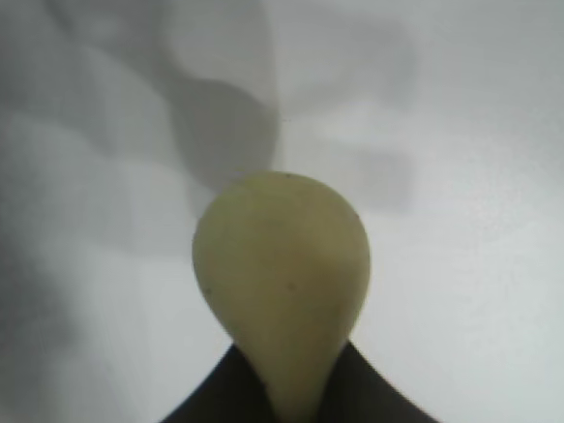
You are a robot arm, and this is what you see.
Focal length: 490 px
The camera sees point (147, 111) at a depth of 243 mm.
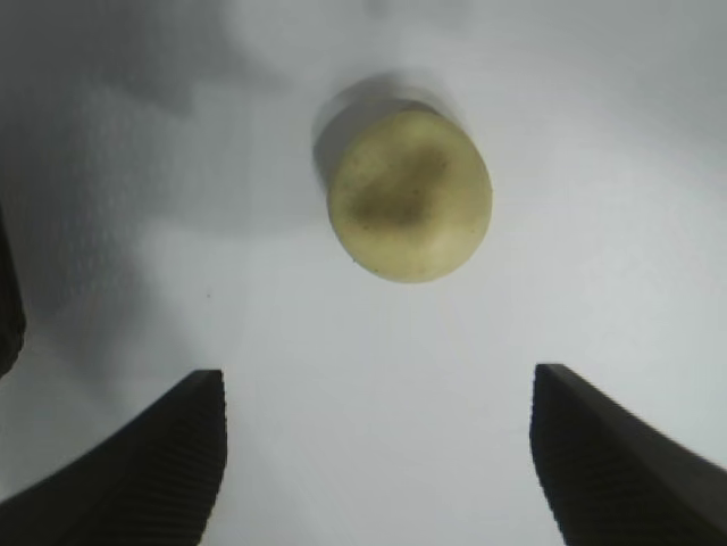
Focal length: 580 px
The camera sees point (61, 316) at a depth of 231 mm.
